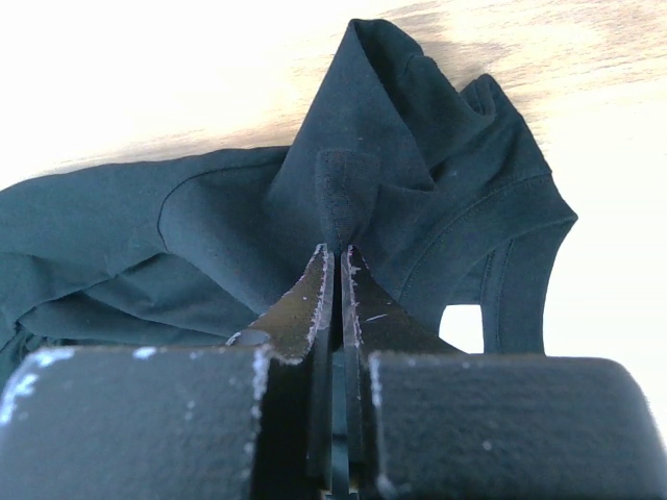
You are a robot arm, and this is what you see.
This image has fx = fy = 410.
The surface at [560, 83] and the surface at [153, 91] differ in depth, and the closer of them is the surface at [560, 83].
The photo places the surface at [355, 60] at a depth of 0.229m.
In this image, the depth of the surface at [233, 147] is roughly 0.295m.
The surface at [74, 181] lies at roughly 0.328m from the camera.
